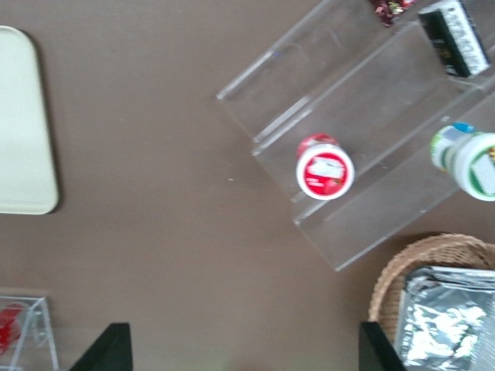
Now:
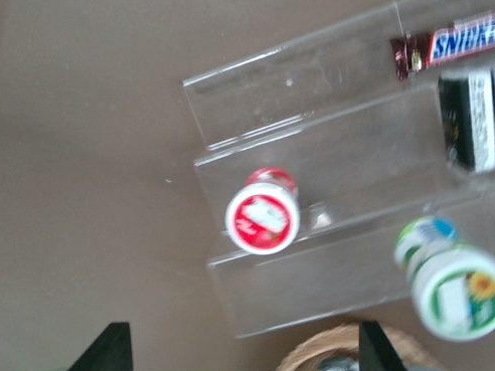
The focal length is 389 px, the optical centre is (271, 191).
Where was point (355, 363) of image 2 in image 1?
[433, 267]
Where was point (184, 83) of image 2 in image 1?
[218, 97]
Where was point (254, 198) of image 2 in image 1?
[313, 159]
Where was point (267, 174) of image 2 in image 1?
[312, 140]
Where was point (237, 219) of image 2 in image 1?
[307, 178]
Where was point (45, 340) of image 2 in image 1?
[179, 341]
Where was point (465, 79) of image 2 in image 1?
[438, 9]
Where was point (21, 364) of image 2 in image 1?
[167, 367]
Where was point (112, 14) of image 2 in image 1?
[142, 65]
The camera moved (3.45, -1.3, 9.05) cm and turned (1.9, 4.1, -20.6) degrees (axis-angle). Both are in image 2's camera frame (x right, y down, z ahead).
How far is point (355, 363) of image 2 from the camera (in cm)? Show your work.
Match in image 1: (433, 267)
Lens distortion: small
Corrected for the turn = (433, 267) rotated by (-1.9, -4.1, 20.6) degrees = (365, 325)
Disparity in y = 325 - 363 = -38 px
Pixels from centre = 325 - 191 = 134 px
Depth = (focal length × move down - pixels from centre × move ahead) / disparity = (389 × (-1.3) - 134 × 9.05) / (-38) = (-505.7 - 1212.7) / (-38) = -1718.4 / (-38) = 45.2 cm
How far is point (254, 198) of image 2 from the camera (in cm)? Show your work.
Match in image 1: (313, 159)
Lens distortion: small
Corrected for the turn = (313, 159) rotated by (-1.9, -4.1, 20.6) degrees = (292, 184)
Disparity in x = 292 - 254 = 38 px
Pixels from centre = 292 - 271 = 21 px
Depth = (focal length × move right - pixels from centre × move ahead) / disparity = (389 × 3.45 - 21 × 9.05) / 38 = (1342.05 - 190.05) / 38 = 1152 / 38 = 30.3 cm
